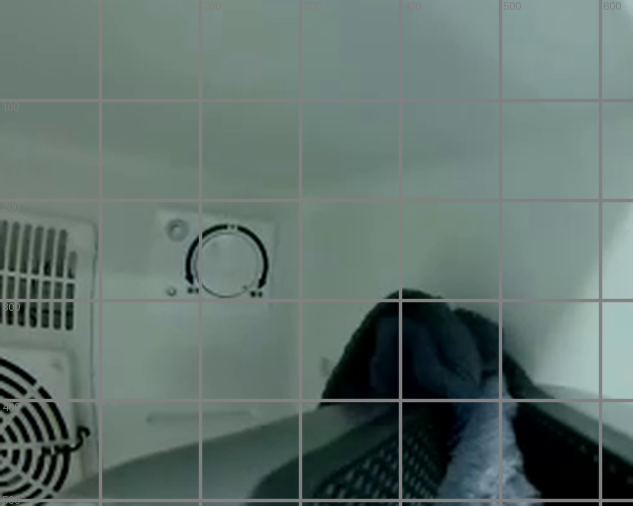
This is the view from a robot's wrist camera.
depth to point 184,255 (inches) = 8.3
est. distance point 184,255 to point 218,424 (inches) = 3.7
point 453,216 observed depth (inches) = 5.4
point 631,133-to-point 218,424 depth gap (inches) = 5.8
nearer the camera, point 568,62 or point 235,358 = point 568,62
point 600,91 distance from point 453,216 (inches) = 3.1
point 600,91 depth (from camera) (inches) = 2.5
